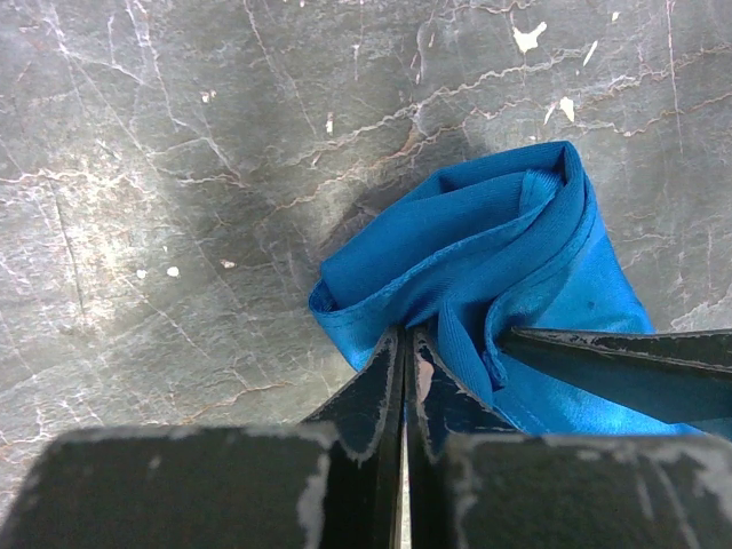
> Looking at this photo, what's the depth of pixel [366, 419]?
3.2 inches.
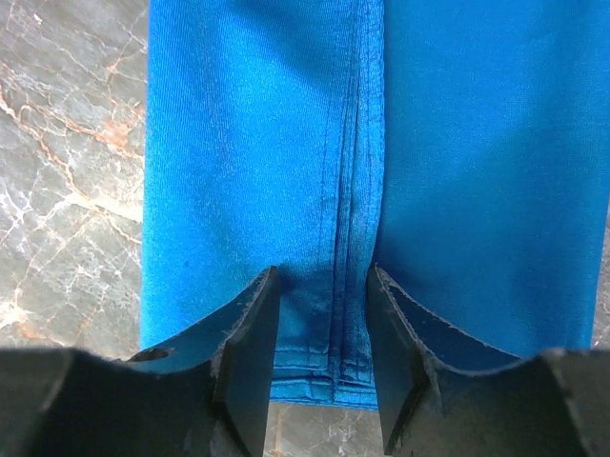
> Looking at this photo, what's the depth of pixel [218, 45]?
5.7 inches.
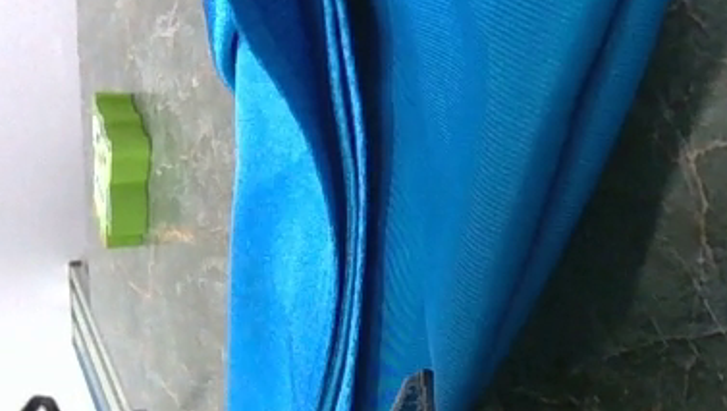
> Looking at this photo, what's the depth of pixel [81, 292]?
26.6 inches.
